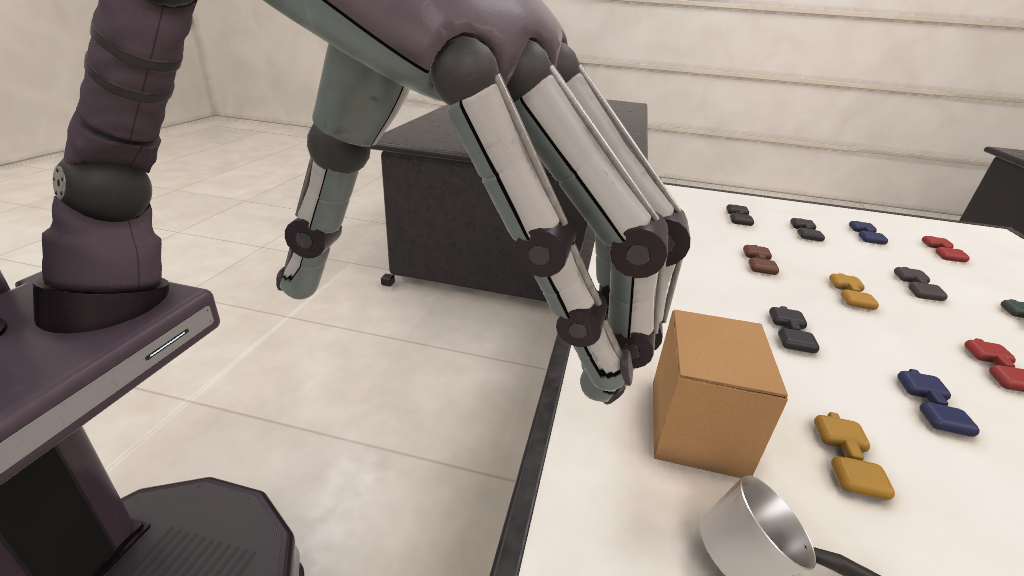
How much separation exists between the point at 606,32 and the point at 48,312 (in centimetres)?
447.6

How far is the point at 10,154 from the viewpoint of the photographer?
3917mm

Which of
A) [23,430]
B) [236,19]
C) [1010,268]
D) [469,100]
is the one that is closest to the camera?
[469,100]

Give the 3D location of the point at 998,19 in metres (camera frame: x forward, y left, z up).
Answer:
(3.619, -3.617, 1.996)

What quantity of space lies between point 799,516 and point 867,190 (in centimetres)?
478.3

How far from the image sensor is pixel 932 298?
4.051 feet

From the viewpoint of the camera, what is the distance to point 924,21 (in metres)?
3.710

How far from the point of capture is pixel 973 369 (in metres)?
0.994

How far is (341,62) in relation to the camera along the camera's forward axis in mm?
158

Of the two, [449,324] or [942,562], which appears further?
[449,324]

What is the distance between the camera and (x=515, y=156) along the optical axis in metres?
0.113

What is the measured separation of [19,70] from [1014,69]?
7781 millimetres

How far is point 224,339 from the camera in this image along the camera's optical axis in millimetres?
2165

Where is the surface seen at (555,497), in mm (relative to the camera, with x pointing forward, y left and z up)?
(673, -60, -290)

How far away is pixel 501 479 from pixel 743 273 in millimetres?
992

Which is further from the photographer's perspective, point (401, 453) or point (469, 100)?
point (401, 453)

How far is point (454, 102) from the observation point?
0.353ft

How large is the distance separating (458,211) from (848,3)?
3692mm

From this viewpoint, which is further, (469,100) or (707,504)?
(707,504)

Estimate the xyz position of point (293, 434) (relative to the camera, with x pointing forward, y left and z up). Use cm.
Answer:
(172.8, 77.5, -52.0)

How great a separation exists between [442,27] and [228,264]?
121.49 inches

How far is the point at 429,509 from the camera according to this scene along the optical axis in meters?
1.507

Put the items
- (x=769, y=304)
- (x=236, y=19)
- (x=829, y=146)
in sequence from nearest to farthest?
(x=769, y=304) < (x=829, y=146) < (x=236, y=19)
